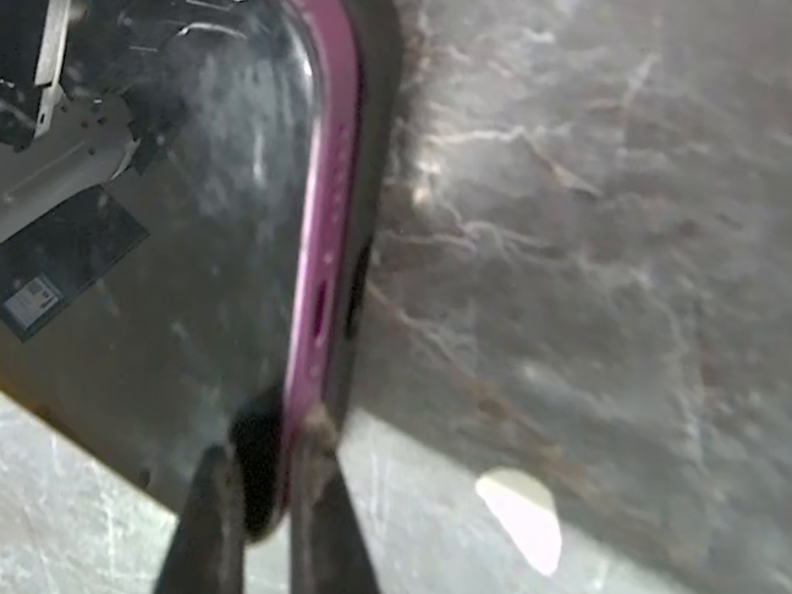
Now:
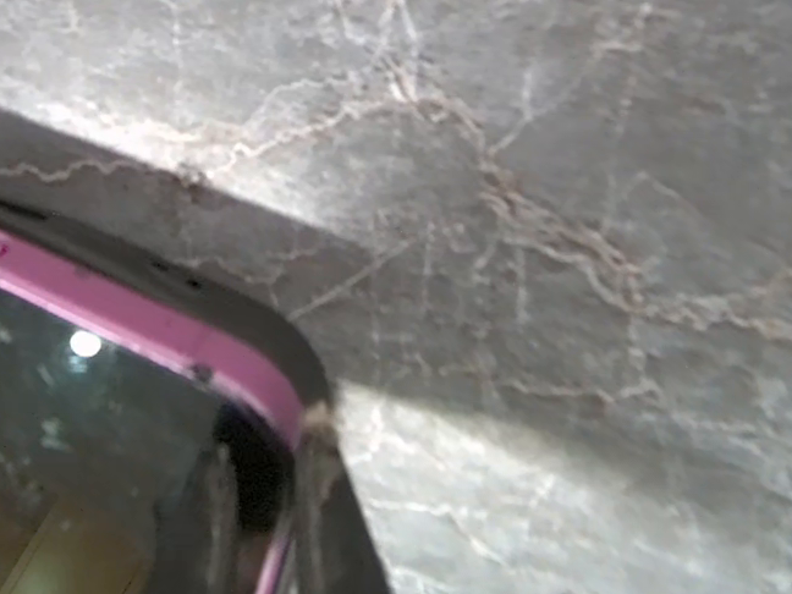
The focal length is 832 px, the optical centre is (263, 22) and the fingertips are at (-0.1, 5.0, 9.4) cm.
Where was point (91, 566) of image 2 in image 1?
[156, 279]
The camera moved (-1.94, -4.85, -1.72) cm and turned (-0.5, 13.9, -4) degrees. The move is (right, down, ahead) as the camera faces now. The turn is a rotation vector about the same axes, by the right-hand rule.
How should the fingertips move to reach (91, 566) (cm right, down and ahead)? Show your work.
In image 1: (156, 279)
Lens distortion: small
Corrected for the turn = (156, 279) rotated by (0.5, -13.9, 4) degrees = (-79, 272)
Disparity in y = 272 - 566 = -294 px
Pixels from centre = 272 - 22 = 250 px
Depth = (focal length * move down - pixels from centre * move ahead) / disparity = (832 * (-4.85) - 250 * (-1.72)) / (-294) = (-4035.2 - (-430)) / (-294) = -3605.2 / (-294) = 12.3 cm
Right of the camera: about -2.6 cm
Down from the camera: about 7.6 cm
Offset = (right, down, depth) - fingertips = (-2.6, 7.6, 12.3) - (-0.1, 5.0, 9.4) = (-2.5, 2.6, 2.9) cm
Between the fingers? no
